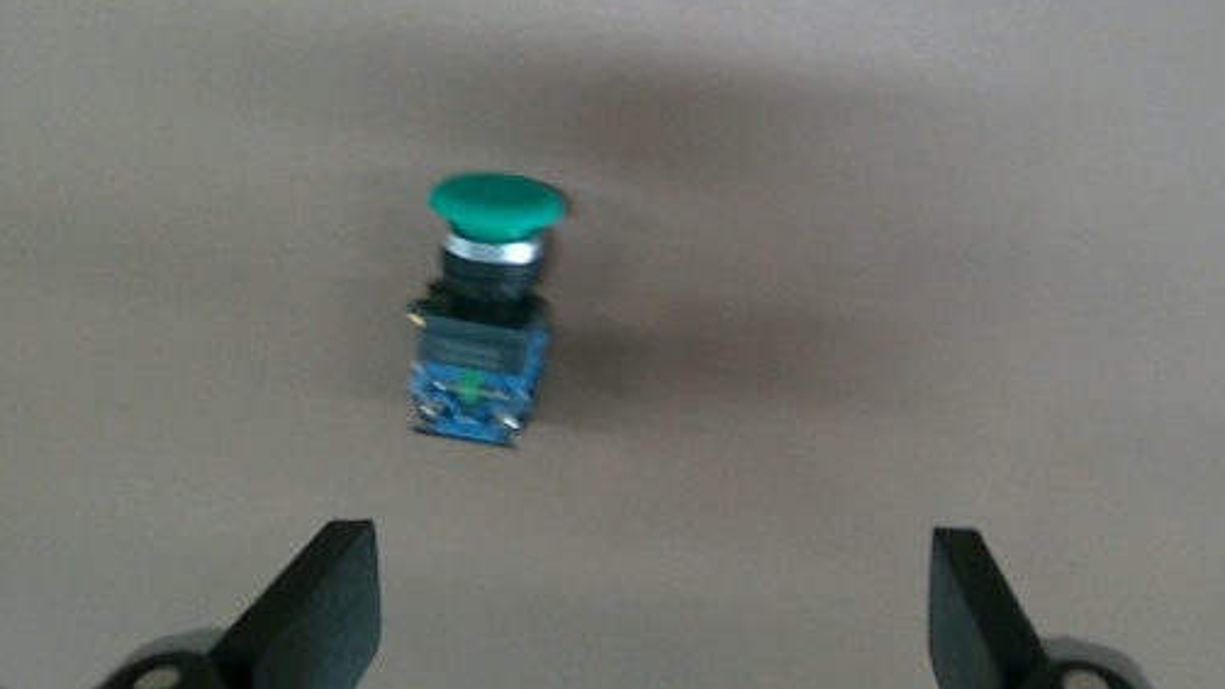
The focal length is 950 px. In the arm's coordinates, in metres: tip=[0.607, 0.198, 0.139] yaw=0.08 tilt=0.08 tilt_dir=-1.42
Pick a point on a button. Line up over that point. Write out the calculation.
Button: pixel (485, 315)
Where the gripper would land: (684, 304)
Error right in the picture ≈ -0.059 m
Error up in the picture ≈ 0.006 m
Picture right, in the arm's axes = (cos(yaw), sin(yaw)) = (cos(0.08), sin(0.08)) = (0.997, 0.080)
Picture up, in the arm's axes = (-sin(yaw), cos(yaw)) = (-0.080, 0.997)
Move = error right · picture right + error up · picture up = -0.059 · (0.997, 0.080) + 0.006 · (-0.080, 0.997) = (-0.059, 0.001) m
Target = tip + move = (0.607, 0.198) + (-0.059, 0.001) = (0.548, 0.199) m
Distance to move = √((-0.059)² + 0.001²) = 0.059 m
Lined up to begin with (within 0.02 m)? 0.059 ≥ 0.02, so no
